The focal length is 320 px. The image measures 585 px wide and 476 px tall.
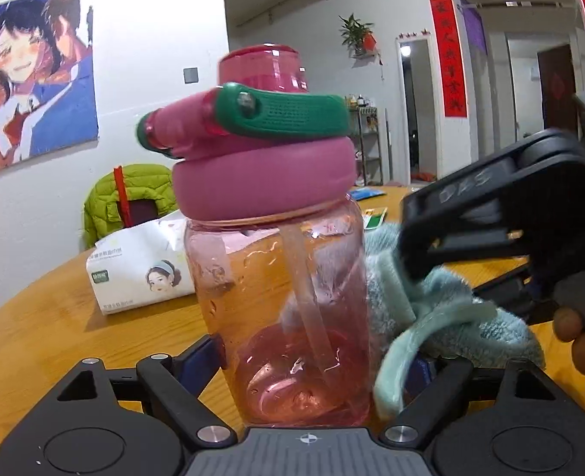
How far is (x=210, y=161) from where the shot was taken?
4.06 inches

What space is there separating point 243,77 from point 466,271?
289 millimetres

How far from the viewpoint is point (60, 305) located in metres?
0.350

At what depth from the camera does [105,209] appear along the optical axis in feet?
3.946

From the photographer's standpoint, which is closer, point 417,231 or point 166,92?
point 417,231

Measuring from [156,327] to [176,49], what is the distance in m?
1.695

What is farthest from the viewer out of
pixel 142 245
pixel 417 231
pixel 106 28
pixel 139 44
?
pixel 139 44

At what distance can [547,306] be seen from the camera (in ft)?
0.404

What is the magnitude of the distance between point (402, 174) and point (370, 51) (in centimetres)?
120.7

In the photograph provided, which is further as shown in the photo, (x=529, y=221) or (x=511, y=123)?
(x=511, y=123)

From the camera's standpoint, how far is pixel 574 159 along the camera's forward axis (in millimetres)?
68

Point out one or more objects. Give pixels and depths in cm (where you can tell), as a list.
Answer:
- towel (426,305): 12.4 cm
- white tissue pack (141,271): 30.9 cm
- clear pink bottle (279,305)
- green jacket (103,203): 120.1 cm

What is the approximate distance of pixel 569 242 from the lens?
0.285 feet

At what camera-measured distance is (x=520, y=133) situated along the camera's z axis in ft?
9.936

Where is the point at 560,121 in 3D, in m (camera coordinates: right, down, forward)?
(3.203, -1.514, 2.685)

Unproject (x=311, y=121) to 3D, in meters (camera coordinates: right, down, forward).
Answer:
(0.006, -0.039, 0.102)

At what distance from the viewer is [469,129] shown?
2.213 m

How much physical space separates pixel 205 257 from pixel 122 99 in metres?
1.615
